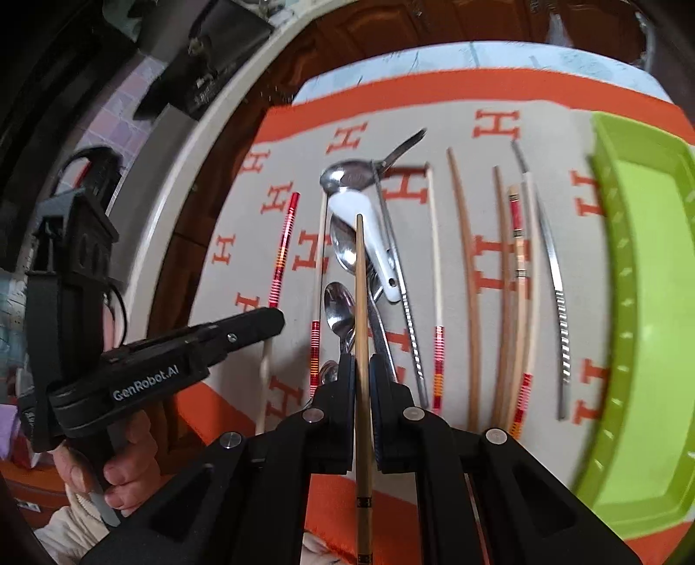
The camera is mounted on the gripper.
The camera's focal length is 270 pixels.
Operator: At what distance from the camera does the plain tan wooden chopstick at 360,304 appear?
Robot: That's 0.145 m.
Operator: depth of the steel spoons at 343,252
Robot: The steel spoons at 343,252 sits about 0.221 m away.
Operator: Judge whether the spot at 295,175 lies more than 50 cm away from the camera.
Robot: no
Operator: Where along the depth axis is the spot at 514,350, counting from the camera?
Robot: Around 0.150 m.
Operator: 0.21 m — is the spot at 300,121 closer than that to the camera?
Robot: no
